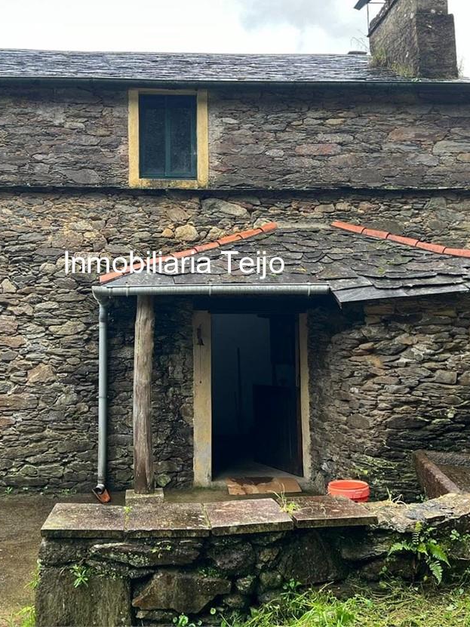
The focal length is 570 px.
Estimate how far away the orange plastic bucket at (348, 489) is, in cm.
512.5
